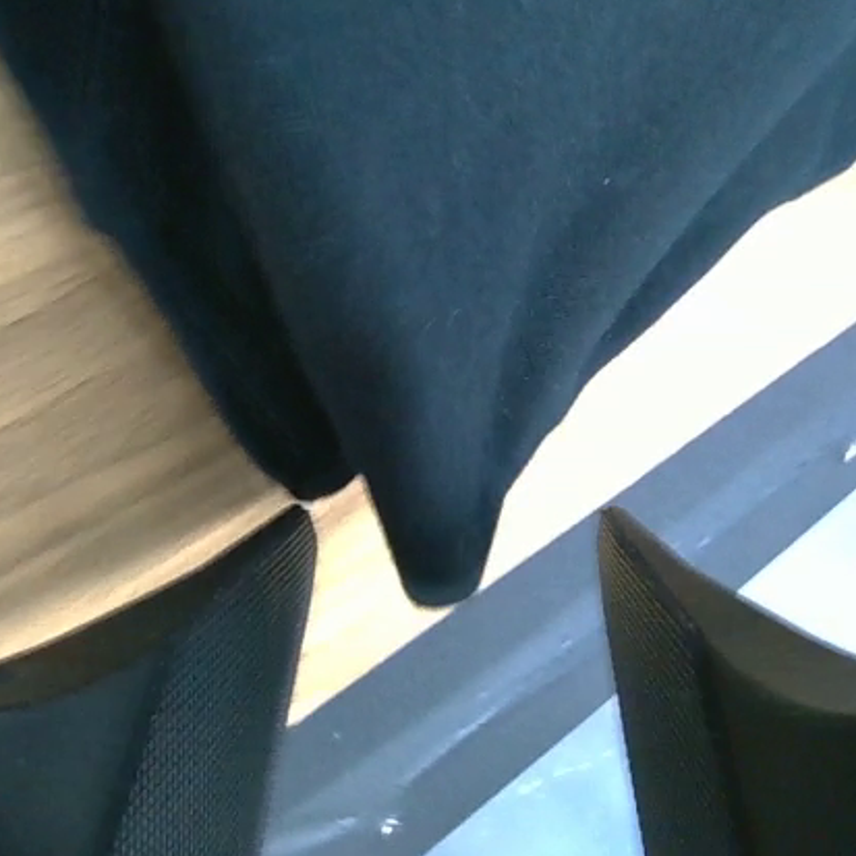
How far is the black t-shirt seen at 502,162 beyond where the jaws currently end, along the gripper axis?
Approximately 4.1 centimeters.
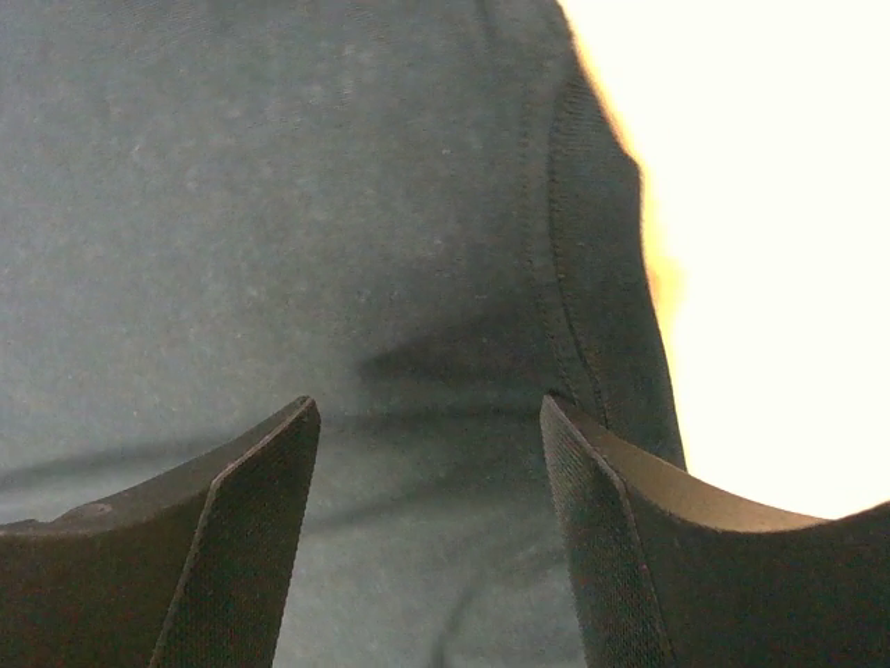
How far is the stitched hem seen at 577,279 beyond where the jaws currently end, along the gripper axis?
Approximately 1.5 centimeters.
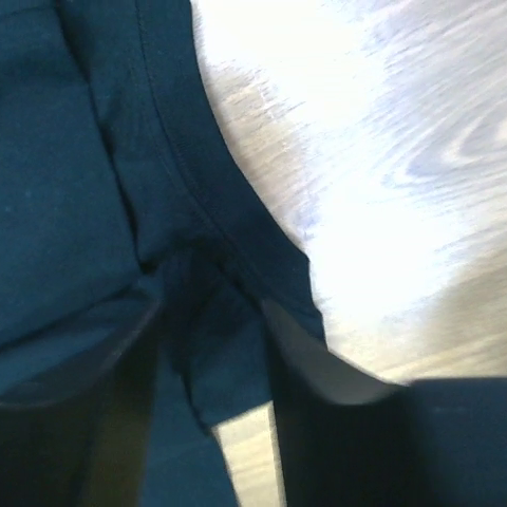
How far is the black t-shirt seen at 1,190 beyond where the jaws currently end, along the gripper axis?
Approximately 5.8 centimeters.
